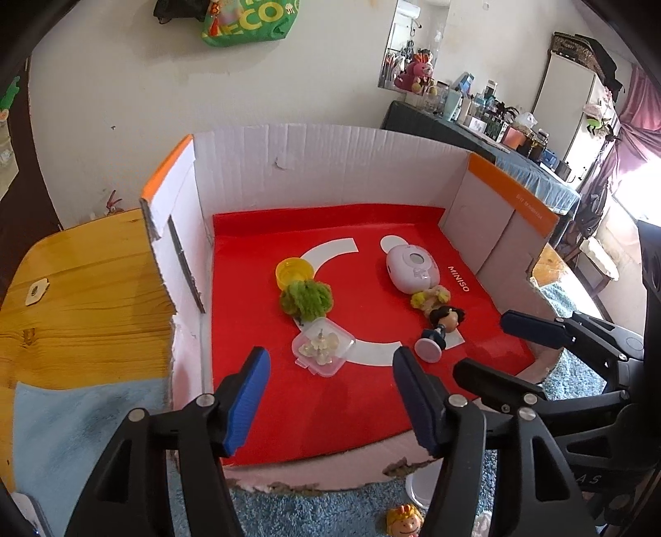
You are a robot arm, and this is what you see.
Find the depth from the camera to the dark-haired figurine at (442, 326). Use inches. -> 6.9 inches
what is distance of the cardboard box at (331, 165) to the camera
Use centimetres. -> 21.1 centimetres
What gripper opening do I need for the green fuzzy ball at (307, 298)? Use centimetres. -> 3.6 centimetres
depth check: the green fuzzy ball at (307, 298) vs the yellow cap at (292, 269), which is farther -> the yellow cap
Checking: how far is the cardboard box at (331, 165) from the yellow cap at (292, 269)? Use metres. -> 0.101 metres
